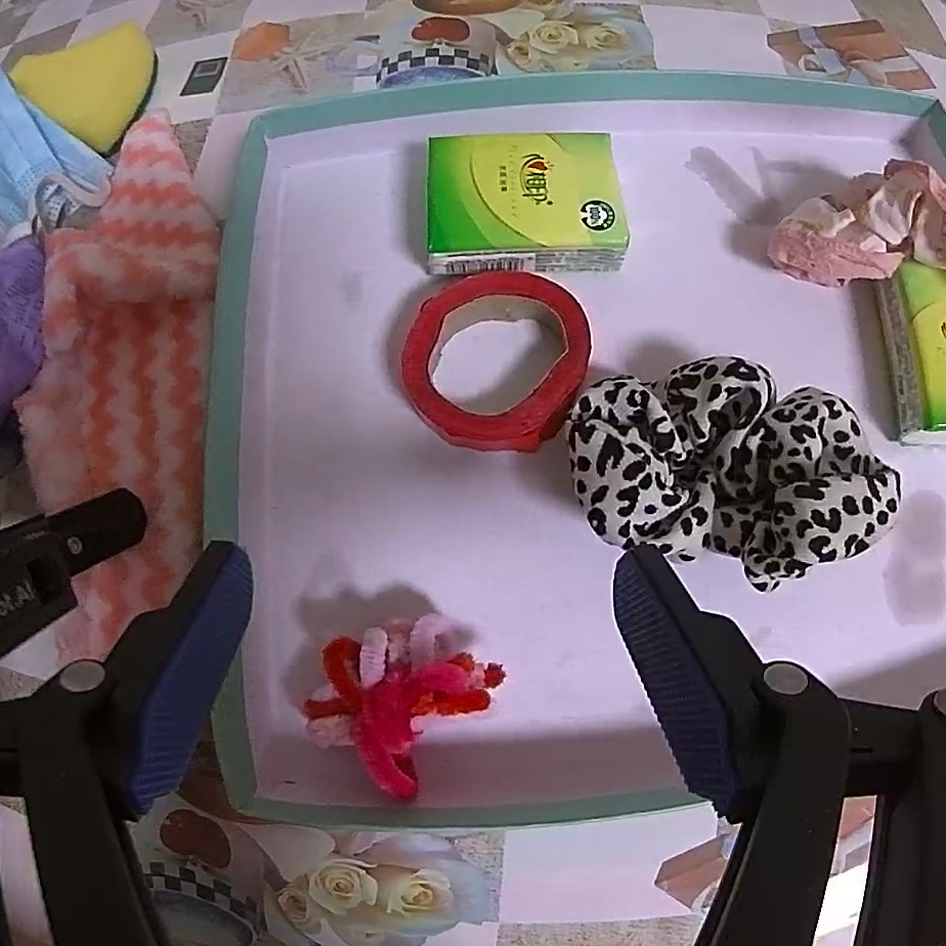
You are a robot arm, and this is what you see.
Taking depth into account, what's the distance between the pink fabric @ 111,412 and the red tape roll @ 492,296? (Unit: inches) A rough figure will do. Approx. 5 inches.
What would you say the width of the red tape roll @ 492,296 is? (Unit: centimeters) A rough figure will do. Approx. 5 centimeters.
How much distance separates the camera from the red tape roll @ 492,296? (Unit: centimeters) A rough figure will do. Approx. 19 centimeters.
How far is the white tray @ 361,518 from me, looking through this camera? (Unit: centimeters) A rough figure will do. Approx. 19 centimeters.
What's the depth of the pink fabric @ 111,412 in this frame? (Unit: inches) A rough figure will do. Approx. 8 inches.
